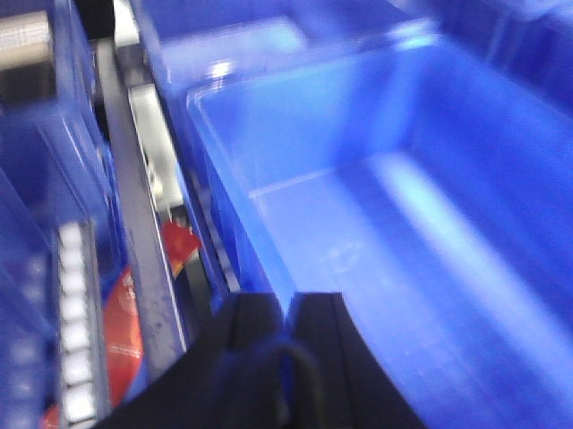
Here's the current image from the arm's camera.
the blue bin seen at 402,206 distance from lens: 514 mm.
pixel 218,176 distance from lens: 373 mm.
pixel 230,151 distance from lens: 520 mm.
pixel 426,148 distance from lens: 579 mm.
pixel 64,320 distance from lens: 458 mm.
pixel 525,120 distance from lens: 438 mm.
